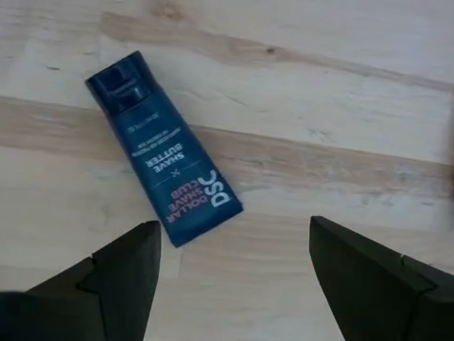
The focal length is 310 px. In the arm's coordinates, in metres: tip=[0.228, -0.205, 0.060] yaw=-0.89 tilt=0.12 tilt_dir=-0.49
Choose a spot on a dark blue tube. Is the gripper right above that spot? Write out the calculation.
Dark blue tube: at (165, 151)
Where the gripper would land: (212, 177)
Error right in the picture ~ -0.024 m
Error up in the picture ~ 0.017 m
Picture right, in the arm's axes = (cos(yaw), sin(yaw)) = (cos(-0.89), sin(-0.89)) = (0.629, -0.777)
Picture up, in the arm's axes = (-sin(yaw), cos(yaw)) = (0.777, 0.629)
Move = error right * picture right + error up * picture up = -0.024 * (0.629, -0.777) + 0.017 * (0.777, 0.629) = (-0.002, 0.029) m
Target = tip + move = (0.228, -0.205) + (-0.002, 0.029) = (0.226, -0.176) m
Distance to move = sqrt((-0.002)**2 + 0.029**2) = 0.029 m
Lined up (within 0.02 m)? 0.029 >= 0.02, so no
